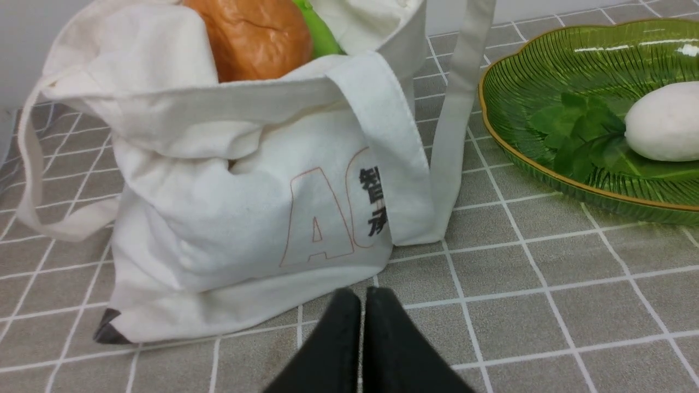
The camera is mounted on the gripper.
Measure the point at x=16, y=311 to the point at x=40, y=277, straight line. [centimeters]
2.8 centimeters
What's the z-distance of the point at x=558, y=63 from the camera? [centimeters]
41.9 centimeters
Depth order question: does the point at x=179, y=278 come after the point at x=40, y=277 going away from the camera? Return a boolean.
false
The point at x=569, y=314 is how far from the camera? [centimeters]
26.7 centimeters
